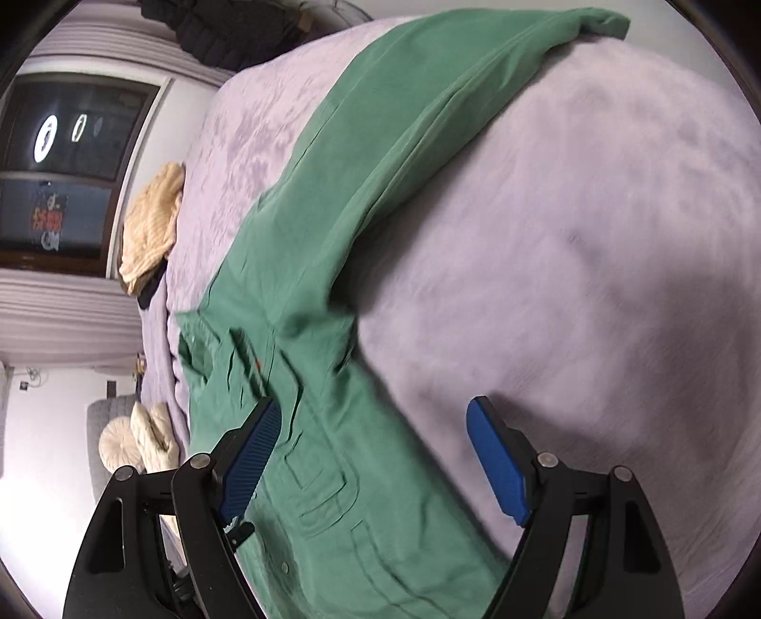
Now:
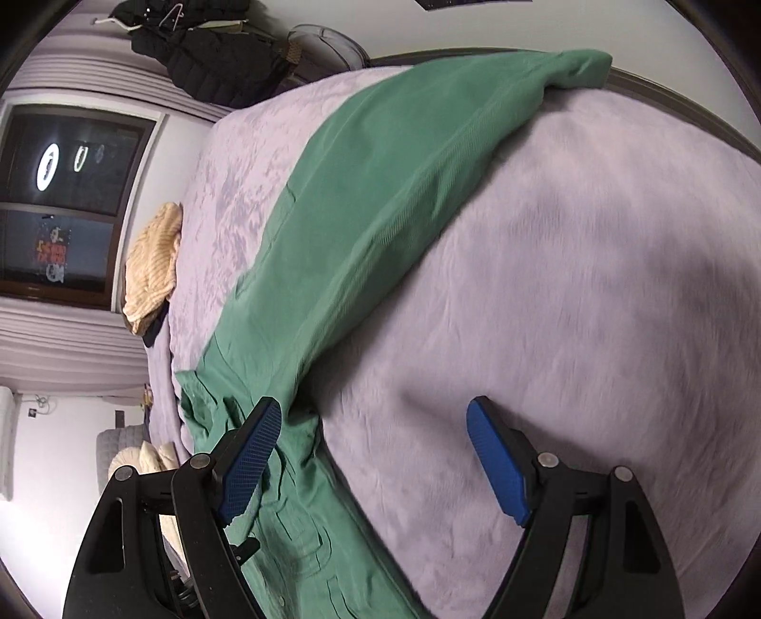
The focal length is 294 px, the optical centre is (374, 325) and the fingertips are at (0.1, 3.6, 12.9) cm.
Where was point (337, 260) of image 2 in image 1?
[389, 144]
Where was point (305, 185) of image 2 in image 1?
[351, 89]
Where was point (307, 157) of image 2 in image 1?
[352, 69]
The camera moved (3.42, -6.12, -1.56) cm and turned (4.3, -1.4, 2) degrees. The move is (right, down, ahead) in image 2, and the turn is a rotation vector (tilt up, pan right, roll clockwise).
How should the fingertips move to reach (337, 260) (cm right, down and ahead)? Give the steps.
In image 1: (389, 144)
Lens distortion: too large to triangulate
Estimated depth ≈ 17.3 cm
Right of the camera = (x − centre x) × depth ÷ focal length = (337 − 374) × 17.3 ÷ 294 = -2.2 cm
Down from the camera = (y − centre y) × depth ÷ focal length = (260 − 325) × 17.3 ÷ 294 = -3.8 cm
From the fingertips = (right, down, depth) − fingertips = (-2.2, -3.8, 17.3) − (0.1, 3.6, 12.9) = (-2.3, -7.4, 4.4) cm
If I closed now, would that point be between the fingertips? no
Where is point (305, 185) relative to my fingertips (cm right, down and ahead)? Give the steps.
In image 1: (351, 89)
Lens distortion: too large to triangulate
Estimated depth ≈ 20.6 cm
Right of the camera ≈ -5.4 cm
Down from the camera ≈ -10.9 cm
From the fingertips = (right, down, depth) − fingertips = (-5.4, -10.9, 20.6) − (0.1, 3.6, 12.9) = (-5.5, -14.5, 7.7) cm
If I closed now, would that point be between the fingertips? no
